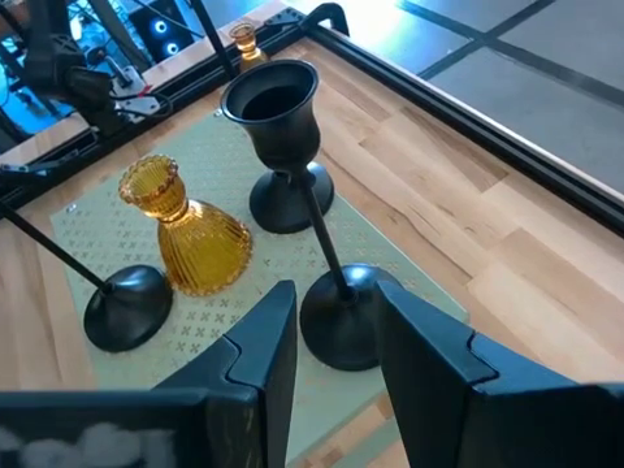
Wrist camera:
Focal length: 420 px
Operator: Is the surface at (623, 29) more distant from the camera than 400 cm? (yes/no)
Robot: No
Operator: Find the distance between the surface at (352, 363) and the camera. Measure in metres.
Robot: I'd say 0.241 m.
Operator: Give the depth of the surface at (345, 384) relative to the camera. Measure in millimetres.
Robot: 243 mm from the camera.
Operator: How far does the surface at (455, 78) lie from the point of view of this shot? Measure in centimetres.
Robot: About 185.9 cm from the camera.
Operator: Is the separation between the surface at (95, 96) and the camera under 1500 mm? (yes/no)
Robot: Yes
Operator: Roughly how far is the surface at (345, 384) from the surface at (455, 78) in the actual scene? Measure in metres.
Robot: Close to 1.890 m.
